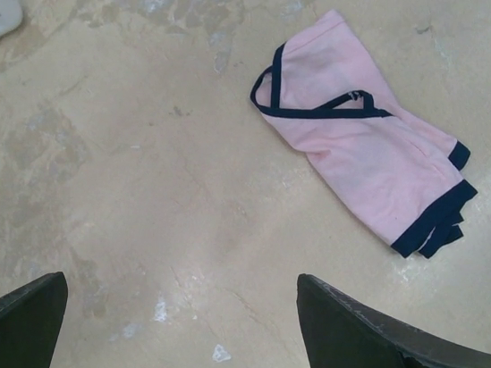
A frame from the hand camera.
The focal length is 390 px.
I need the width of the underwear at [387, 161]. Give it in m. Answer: 0.086
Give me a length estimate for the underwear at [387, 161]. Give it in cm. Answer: 22.1
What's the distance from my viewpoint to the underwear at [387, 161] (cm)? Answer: 32.2
